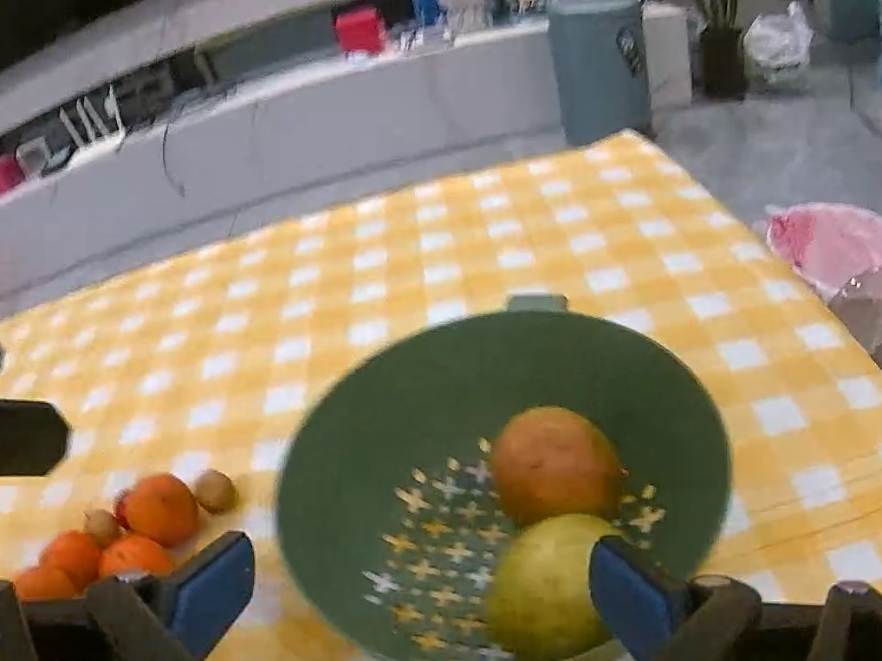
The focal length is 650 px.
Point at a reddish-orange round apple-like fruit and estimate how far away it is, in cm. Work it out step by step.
Position in the image: (555, 463)
Edges: (491, 470), (616, 458)
Size in the image = √((616 − 491)² + (470 − 458)²) = 126 px
Real size ≈ 6.3 cm
Depth = focal length × real size / size in the image = 650 × 6.3 / 126 = 32.5 cm
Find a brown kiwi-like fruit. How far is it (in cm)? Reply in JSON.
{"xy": [215, 489], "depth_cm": 38.2}
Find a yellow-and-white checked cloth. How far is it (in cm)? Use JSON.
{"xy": [434, 241], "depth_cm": 58.1}
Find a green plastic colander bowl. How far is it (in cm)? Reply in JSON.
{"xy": [434, 371], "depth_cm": 35.0}
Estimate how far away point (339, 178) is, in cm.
183.1
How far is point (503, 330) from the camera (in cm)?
34.2
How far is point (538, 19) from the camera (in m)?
1.651
